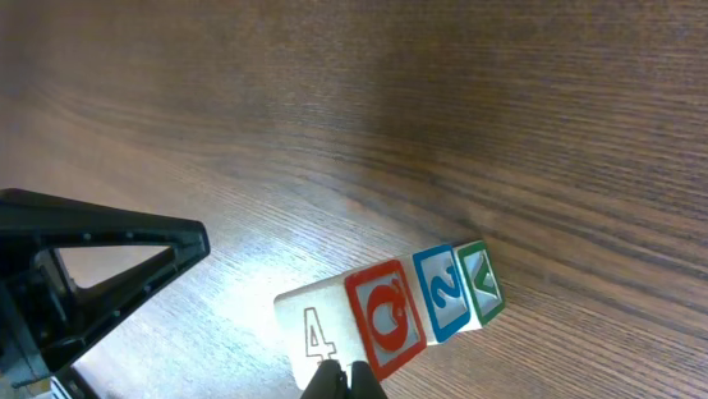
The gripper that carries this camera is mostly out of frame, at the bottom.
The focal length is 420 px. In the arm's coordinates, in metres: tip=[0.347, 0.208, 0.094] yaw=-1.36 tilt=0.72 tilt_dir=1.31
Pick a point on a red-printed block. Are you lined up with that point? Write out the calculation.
Red-printed block: pixel (378, 293)
Going straight down, the gripper lands at: (404, 342)
Error right in the image: about -0.006 m
Error up in the image: about 0.014 m
Image right, in the arm's axes = (cos(yaw), sin(yaw)) = (cos(-1.36), sin(-1.36)) = (0.209, -0.978)
Image up, in the arm's axes = (-sin(yaw), cos(yaw)) = (0.978, 0.209)
Move = error right * image right + error up * image up = -0.006 * (0.209, -0.978) + 0.014 * (0.978, 0.209) = (0.012, 0.009) m
Target = tip + move = (0.347, 0.208) + (0.012, 0.009) = (0.359, 0.217) m
Distance to move = sqrt(0.012^2 + 0.009^2) = 0.015 m
Lined up (within 0.02 m)? 0.015 < 0.02, so yes
